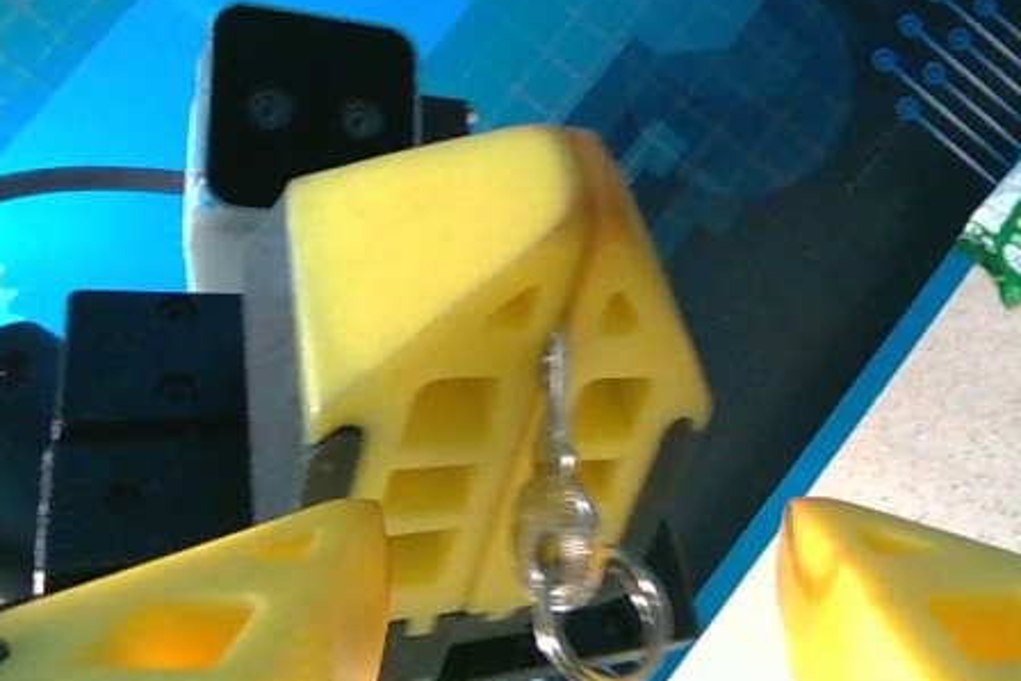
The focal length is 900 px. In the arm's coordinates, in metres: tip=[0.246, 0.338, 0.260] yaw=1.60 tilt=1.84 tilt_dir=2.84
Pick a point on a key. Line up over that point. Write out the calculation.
Key: pixel (561, 490)
Where the gripper would land: (581, 545)
Error right in the image ≈ 0.000 m
Error up in the image ≈ 0.011 m
Image right, in the arm's axes = (cos(yaw), sin(yaw)) = (cos(1.60), sin(1.60)) = (-0.029, 1.000)
Image up, in the arm's axes = (-sin(yaw), cos(yaw)) = (-1.000, -0.029)
Move = error right × image right + error up × image up = 0.000 × (-0.029, 1.000) + 0.011 × (-1.000, -0.029) = (-0.011, 0.000) m
Target = tip + move = (0.246, 0.338) + (-0.011, 0.000) = (0.235, 0.338) m
Length of the move = √((-0.011)² + 0.000²) = 0.011 m
Already lined up (within 0.02 m)? 0.011 < 0.02, so yes
